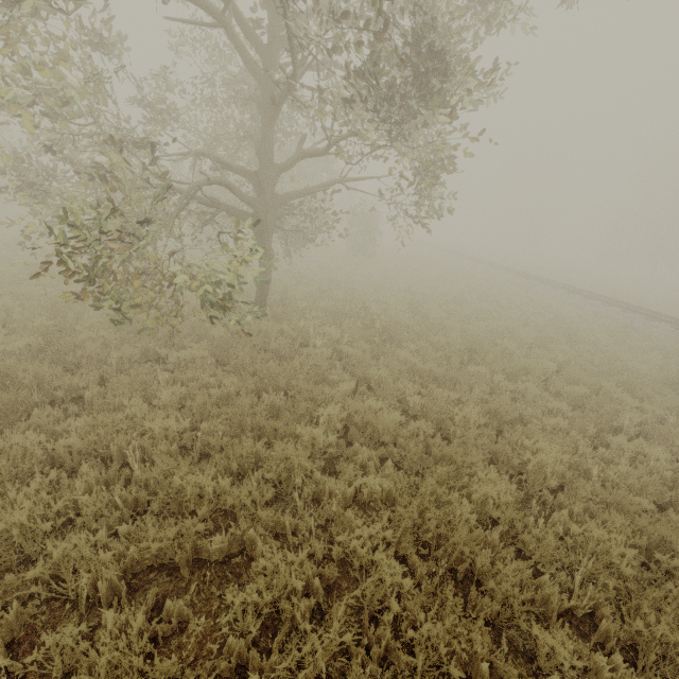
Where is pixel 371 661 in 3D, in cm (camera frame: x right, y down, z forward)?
(29, 288, 304)

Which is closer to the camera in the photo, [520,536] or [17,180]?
[520,536]

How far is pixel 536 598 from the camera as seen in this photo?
361cm

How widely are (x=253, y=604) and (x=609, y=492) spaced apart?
5448 millimetres

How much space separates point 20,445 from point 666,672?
23.9 ft

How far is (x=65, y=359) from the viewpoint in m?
6.39

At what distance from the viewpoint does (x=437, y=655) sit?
284 cm

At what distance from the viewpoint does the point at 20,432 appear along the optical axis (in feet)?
15.0

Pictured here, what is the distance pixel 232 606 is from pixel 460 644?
2.11 meters

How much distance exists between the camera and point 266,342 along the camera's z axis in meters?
8.52

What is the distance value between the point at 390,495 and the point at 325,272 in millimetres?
13470

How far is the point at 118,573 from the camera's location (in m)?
3.11

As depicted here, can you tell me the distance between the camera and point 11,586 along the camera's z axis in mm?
2943

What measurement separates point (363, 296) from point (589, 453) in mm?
8958

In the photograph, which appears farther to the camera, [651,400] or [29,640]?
[651,400]

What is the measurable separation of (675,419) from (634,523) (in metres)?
4.90

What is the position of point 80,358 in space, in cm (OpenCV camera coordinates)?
(-506, 36, 662)

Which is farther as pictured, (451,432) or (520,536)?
(451,432)

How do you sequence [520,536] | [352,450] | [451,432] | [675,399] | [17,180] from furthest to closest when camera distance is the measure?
[675,399], [17,180], [451,432], [352,450], [520,536]

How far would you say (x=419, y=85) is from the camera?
5949 millimetres

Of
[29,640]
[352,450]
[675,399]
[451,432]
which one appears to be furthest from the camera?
[675,399]

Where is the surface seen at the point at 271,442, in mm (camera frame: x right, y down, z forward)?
(-1076, 1626, 5336)

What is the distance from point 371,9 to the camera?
831cm
